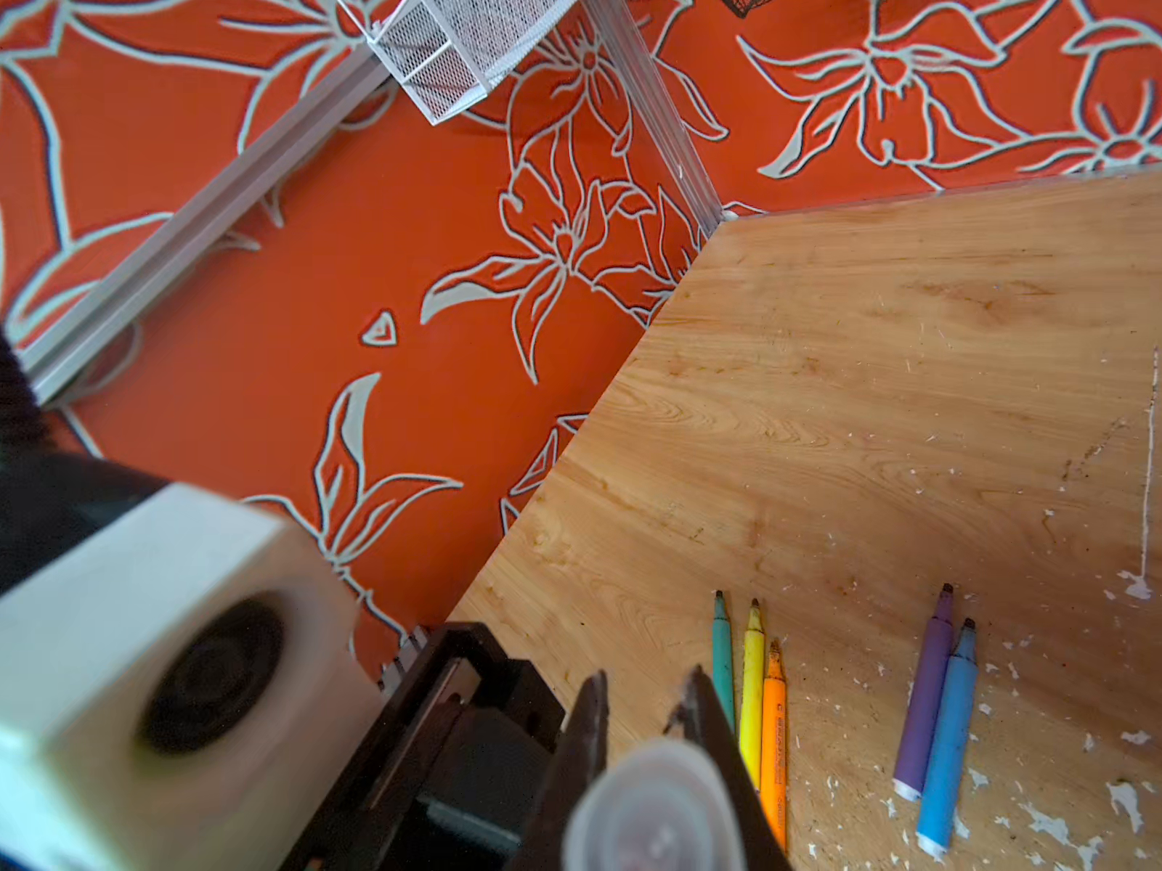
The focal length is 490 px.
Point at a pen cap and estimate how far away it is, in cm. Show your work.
Pixel: (655, 814)
Edges: (579, 804), (730, 804)
Span in pixels = 730 - 579 = 151 px
Actual span ~ 1.9 cm
Depth = focal length * actual span / span in pixels = 490 * 1.9 / 151 = 6.2 cm
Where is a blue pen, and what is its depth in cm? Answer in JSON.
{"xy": [955, 709], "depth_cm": 28.8}
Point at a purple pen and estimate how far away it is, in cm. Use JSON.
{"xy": [911, 763], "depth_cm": 28.4}
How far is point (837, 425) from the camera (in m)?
0.458
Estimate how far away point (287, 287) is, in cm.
48.6
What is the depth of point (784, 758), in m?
0.328
